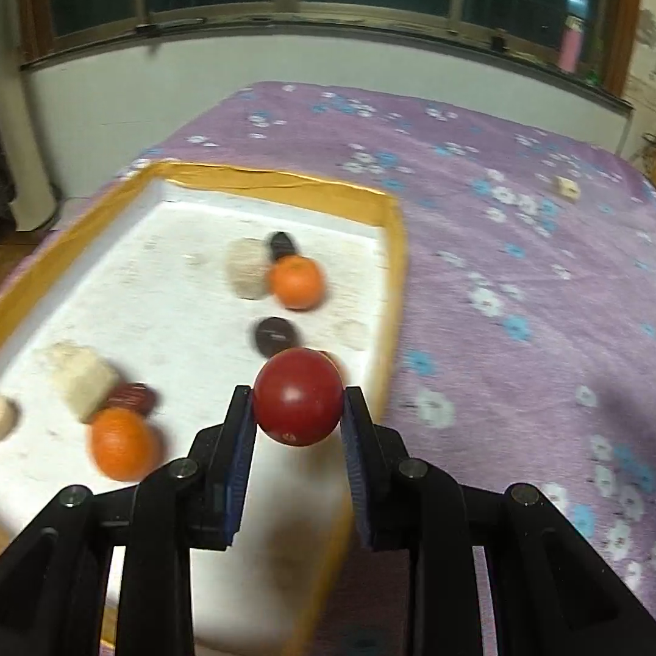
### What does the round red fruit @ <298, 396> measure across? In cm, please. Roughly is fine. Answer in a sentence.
A gripper closing on the round red fruit @ <298, 396> needs an opening of about 3 cm.

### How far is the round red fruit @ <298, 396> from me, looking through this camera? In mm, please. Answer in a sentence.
The round red fruit @ <298, 396> sits 104 mm from the camera.

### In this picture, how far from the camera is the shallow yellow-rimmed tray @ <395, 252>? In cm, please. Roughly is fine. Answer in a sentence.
The camera is separated from the shallow yellow-rimmed tray @ <395, 252> by 22 cm.

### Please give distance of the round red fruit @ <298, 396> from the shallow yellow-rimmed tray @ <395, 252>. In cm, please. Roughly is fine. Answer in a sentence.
The straight-line distance between the round red fruit @ <298, 396> and the shallow yellow-rimmed tray @ <395, 252> is 14 cm.

